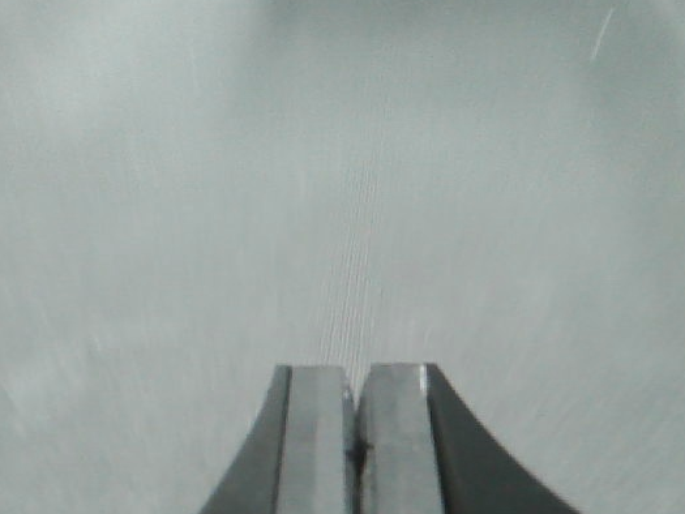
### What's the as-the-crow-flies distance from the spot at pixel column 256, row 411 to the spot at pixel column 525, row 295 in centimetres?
about 16.7 centimetres

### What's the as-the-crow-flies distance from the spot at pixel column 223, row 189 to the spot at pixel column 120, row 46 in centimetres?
about 25.1 centimetres

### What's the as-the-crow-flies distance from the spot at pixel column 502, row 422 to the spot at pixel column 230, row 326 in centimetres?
about 14.6 centimetres

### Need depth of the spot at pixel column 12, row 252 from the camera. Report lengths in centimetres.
about 38.8 centimetres

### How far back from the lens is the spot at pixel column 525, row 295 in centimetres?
about 37.6 centimetres

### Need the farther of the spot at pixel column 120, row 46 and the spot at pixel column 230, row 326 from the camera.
the spot at pixel column 120, row 46

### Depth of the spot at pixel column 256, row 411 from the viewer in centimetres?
about 31.1 centimetres

